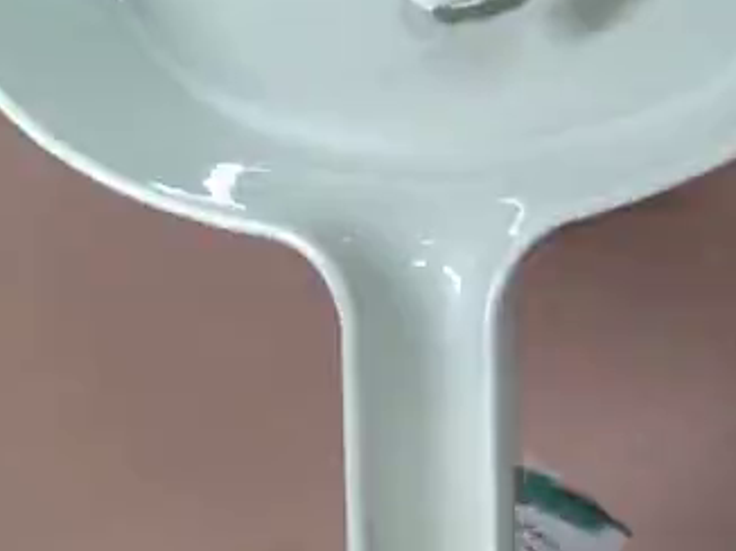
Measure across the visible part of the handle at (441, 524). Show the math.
Actual size ≈ 2.7 cm
Edge pixels: (348, 529), (510, 522)
Size in the image = √((510 - 348)² + (529 - 522)²) = 162 px
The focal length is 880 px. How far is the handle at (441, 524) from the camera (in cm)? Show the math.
Depth = focal length × actual size / size in the image = 880 × 2.7 / 162 = 14.7 cm
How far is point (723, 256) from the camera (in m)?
0.294
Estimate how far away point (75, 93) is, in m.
0.171
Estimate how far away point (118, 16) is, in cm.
20.2
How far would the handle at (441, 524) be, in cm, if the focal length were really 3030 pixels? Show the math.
Depth = focal length × actual size / size in the image = 3030 × 2.7 / 162 = 50.5 cm
